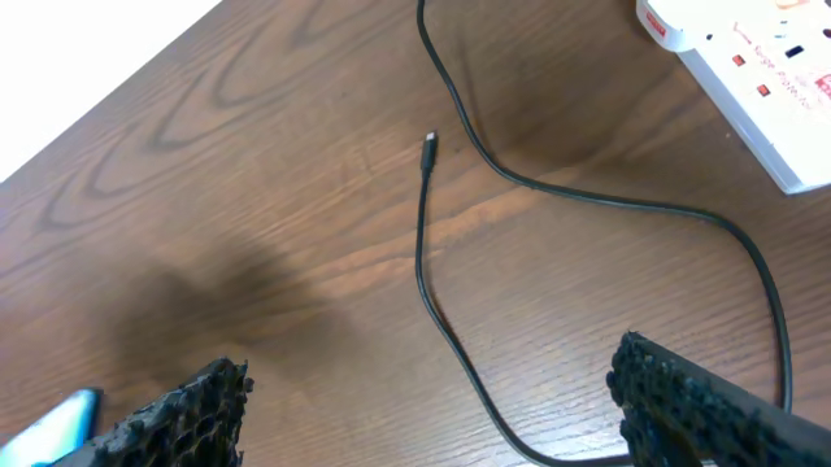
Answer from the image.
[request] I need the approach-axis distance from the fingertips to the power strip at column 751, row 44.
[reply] 0.191 meters
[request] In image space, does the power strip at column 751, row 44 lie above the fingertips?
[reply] yes
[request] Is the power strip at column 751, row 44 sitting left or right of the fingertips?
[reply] right
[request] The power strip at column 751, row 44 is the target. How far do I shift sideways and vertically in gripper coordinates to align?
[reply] 0.193 meters right, 0.070 meters up
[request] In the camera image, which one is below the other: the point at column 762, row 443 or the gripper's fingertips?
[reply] the point at column 762, row 443
